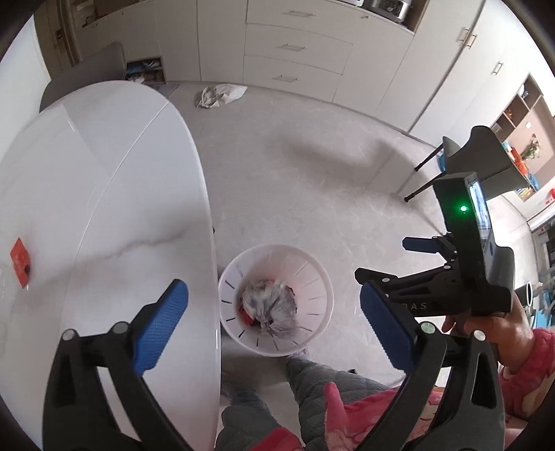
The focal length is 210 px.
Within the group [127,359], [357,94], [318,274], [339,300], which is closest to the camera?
[127,359]

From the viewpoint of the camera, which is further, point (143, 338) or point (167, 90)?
point (167, 90)

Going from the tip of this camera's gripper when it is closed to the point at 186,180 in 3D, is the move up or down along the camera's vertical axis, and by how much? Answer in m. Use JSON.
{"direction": "up", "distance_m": 0.094}

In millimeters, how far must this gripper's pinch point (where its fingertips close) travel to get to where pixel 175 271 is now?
137

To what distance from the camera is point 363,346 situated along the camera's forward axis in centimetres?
87.4

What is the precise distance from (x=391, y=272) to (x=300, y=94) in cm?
153.0

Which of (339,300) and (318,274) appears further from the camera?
(339,300)

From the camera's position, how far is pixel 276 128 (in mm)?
1380

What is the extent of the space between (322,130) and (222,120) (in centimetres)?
73.3

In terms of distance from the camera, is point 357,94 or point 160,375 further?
point 357,94

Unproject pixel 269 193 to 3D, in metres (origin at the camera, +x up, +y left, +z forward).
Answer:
(0.175, 0.023, 1.154)

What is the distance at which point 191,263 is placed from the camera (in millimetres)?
220

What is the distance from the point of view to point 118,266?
204 millimetres

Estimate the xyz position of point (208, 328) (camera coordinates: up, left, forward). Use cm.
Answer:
(-10.5, 6.8, 19.5)

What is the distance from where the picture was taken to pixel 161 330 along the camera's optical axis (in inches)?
3.08

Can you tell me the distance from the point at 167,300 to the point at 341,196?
122.6 cm

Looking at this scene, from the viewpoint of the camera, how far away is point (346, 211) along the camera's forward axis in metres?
1.172

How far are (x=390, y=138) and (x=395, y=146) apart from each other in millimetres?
90

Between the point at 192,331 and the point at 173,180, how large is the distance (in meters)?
0.190

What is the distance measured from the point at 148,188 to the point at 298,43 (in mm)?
1589

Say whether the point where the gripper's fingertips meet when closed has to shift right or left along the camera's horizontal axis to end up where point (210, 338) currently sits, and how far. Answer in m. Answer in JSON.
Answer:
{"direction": "left", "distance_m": 0.065}

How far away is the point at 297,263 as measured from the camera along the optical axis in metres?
0.527

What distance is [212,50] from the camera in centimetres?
123.1

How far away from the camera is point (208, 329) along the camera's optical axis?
19.4cm

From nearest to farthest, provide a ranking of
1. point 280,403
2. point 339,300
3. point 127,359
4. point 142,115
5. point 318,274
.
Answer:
point 127,359 → point 142,115 → point 318,274 → point 280,403 → point 339,300

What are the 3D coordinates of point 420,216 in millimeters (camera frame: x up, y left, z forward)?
(66, -1039, 1250)

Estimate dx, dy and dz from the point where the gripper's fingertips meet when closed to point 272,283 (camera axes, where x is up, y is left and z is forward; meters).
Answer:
(-0.145, 0.005, 0.516)
